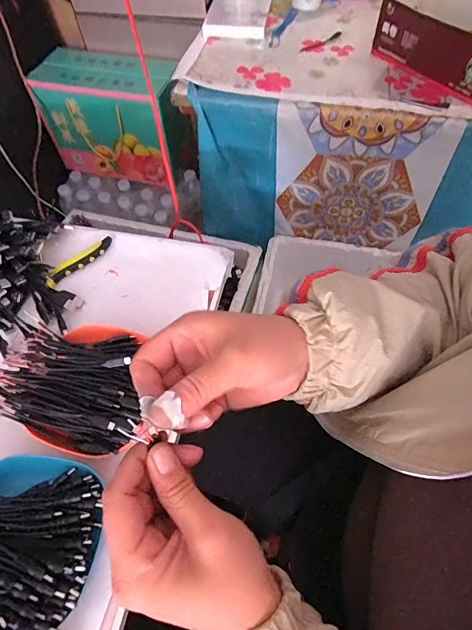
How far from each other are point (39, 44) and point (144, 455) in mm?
1042

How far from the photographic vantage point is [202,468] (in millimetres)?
534

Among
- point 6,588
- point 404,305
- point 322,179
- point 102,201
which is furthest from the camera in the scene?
point 102,201

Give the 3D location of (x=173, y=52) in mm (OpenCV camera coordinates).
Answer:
(-145, -604, 923)

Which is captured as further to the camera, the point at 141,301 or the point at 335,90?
the point at 335,90

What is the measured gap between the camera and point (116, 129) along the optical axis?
934 millimetres

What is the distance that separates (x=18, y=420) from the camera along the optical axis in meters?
0.397

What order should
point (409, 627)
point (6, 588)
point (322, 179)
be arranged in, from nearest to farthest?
point (409, 627), point (6, 588), point (322, 179)

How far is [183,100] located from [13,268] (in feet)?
1.442

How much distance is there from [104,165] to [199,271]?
67.0cm

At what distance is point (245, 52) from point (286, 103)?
18.6cm

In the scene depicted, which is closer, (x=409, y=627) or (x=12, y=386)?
(x=409, y=627)

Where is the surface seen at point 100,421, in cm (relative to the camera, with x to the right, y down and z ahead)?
(-13.1, 10.3, 38.0)

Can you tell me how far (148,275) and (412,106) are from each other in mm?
536

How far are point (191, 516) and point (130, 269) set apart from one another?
1.251 ft

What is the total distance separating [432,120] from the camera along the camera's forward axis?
661 mm

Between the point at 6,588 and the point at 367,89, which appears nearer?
the point at 6,588

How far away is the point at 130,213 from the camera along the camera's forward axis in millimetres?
1000

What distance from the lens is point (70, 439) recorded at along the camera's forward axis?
399mm

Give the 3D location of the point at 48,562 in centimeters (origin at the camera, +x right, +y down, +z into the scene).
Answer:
(-15.1, 20.0, 31.5)

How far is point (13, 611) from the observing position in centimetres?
30.4

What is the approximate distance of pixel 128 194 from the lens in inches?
41.75

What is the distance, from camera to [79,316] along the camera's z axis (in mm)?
501
